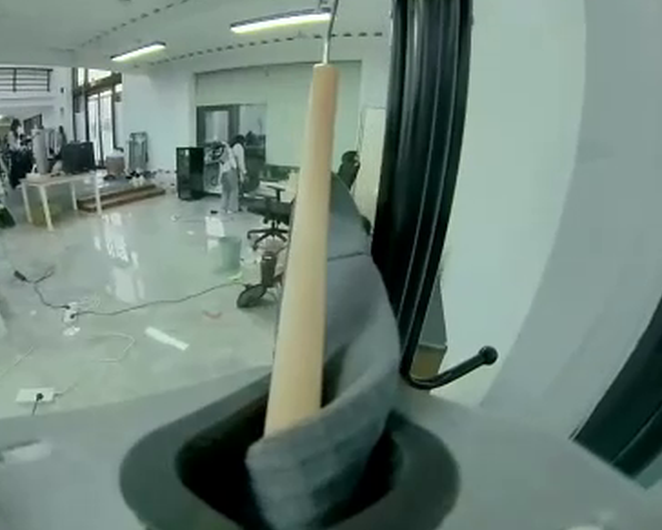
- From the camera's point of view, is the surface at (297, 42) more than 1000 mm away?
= Yes.
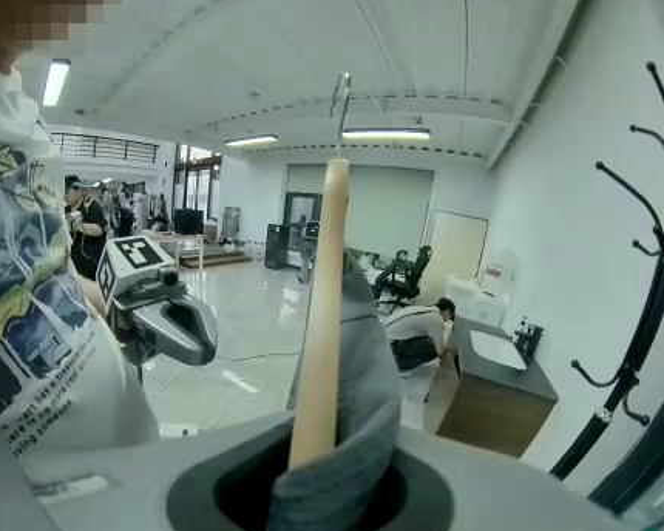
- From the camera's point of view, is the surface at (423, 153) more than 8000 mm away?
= No.
